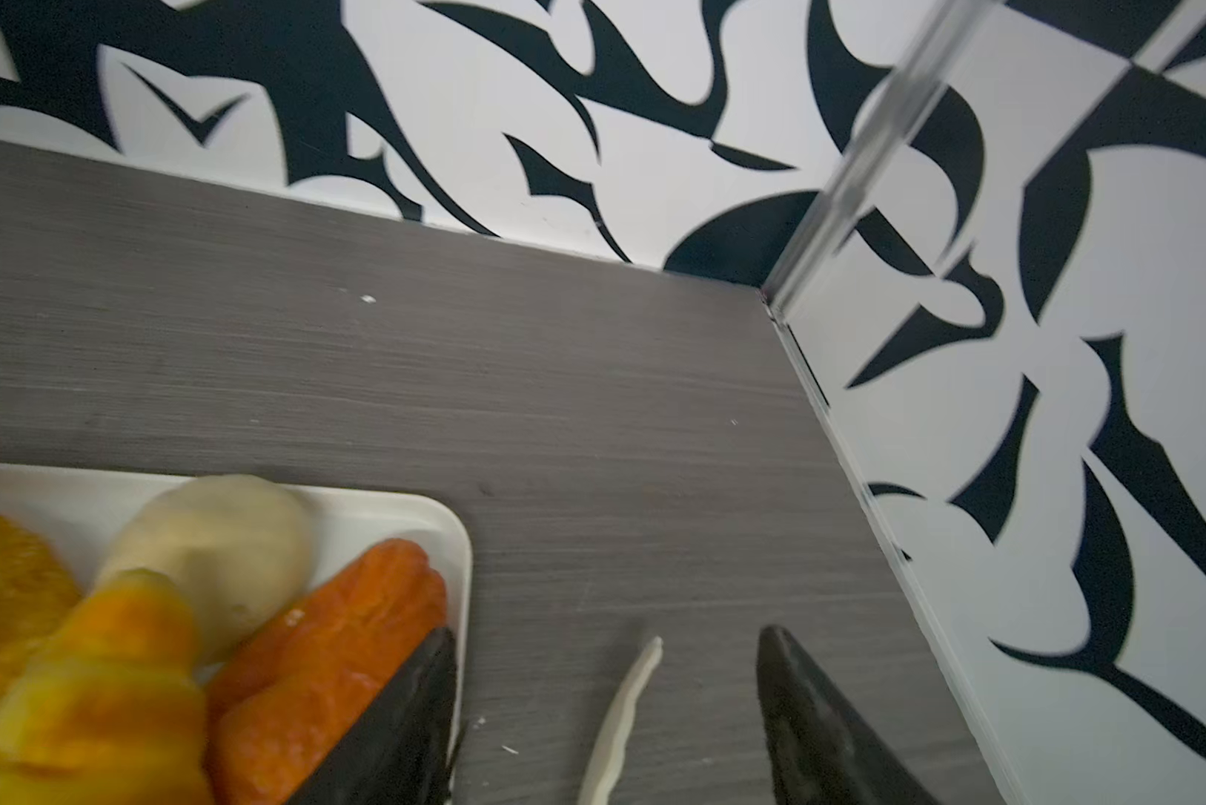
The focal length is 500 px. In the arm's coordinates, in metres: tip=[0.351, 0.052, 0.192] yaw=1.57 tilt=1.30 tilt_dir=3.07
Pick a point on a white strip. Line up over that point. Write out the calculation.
White strip: pixel (625, 717)
Where the gripper would land: below the image
Error right in the image ≈ 0.050 m
Error up in the image ≈ 0.030 m
Image right, in the arm's axes = (cos(yaw), sin(yaw)) = (cos(1.57), sin(1.57)) = (0.001, 1.000)
Image up, in the arm's axes = (-sin(yaw), cos(yaw)) = (-1.000, 0.001)
Move = error right * image right + error up * image up = 0.050 * (0.001, 1.000) + 0.030 * (-1.000, 0.001) = (-0.030, 0.050) m
Goal = tip + move = (0.351, 0.052) + (-0.030, 0.050) = (0.321, 0.102) m
Length of the move = sqrt((-0.030)^2 + 0.050^2) = 0.058 m
Lined up to begin with (within 0.02 m)? 0.058 >= 0.02, so no
